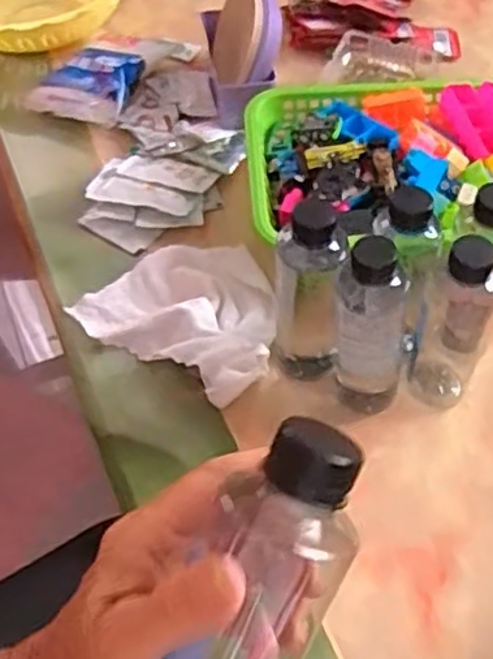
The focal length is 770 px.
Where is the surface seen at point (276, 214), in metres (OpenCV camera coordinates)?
(0.028, -0.105, 0.699)

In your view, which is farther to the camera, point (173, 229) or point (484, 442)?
point (173, 229)

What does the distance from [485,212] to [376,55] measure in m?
0.436

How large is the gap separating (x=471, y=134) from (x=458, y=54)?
25.5cm

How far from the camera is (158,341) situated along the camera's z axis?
67.1cm

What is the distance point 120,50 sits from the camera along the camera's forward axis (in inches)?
35.02

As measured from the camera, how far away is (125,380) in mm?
680

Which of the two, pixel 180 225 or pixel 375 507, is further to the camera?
pixel 180 225

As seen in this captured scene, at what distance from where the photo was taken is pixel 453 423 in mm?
627

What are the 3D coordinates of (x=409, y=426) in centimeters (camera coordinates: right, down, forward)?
(13.4, 8.0, 62.5)

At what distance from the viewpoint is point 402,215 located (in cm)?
54.1

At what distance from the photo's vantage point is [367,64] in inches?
35.65

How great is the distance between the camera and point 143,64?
2.934ft

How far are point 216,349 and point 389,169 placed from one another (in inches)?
9.06

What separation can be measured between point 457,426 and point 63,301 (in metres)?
0.373

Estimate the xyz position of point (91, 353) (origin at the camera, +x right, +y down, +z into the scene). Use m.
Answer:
(-0.132, 0.020, 0.694)

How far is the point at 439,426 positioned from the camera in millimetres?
625

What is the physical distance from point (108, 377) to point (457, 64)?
57.5 centimetres

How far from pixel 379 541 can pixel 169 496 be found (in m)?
0.321

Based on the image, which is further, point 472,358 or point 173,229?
point 173,229

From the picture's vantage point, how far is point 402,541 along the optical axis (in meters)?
0.572
